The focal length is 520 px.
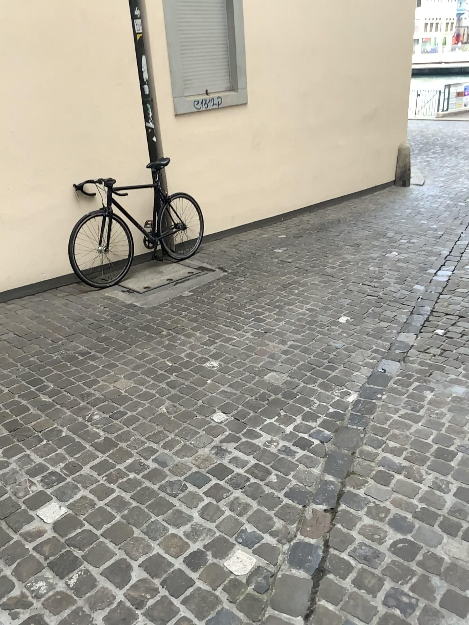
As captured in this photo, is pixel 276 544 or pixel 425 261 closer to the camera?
pixel 276 544

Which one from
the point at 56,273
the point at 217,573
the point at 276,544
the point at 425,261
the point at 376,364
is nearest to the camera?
the point at 217,573

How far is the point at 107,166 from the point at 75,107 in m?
0.57

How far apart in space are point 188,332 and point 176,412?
1027 mm

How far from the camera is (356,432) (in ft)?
8.31

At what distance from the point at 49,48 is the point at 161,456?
11.0 ft

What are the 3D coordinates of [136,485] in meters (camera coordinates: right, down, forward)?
(-0.41, 0.76, 2.20)

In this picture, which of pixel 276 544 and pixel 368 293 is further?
pixel 368 293

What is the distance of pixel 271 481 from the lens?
2223 mm

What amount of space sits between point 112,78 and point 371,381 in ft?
11.3

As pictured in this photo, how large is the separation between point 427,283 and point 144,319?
2427mm

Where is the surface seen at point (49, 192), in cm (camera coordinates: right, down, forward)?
(-154, -94, 435)

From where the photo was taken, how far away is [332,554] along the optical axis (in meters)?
1.85

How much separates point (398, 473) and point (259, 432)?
68cm

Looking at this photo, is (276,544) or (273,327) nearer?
(276,544)

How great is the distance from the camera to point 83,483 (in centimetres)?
222

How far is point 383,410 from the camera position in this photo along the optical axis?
2.70m

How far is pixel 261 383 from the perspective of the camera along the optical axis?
3014 mm

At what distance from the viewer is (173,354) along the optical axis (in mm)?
3385

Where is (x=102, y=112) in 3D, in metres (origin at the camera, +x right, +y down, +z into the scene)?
(-1.15, -1.70, 4.57)

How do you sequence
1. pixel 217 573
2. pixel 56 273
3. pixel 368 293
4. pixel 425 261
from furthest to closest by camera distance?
pixel 425 261, pixel 56 273, pixel 368 293, pixel 217 573

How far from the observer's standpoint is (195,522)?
78.8 inches

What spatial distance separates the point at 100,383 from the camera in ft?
9.93
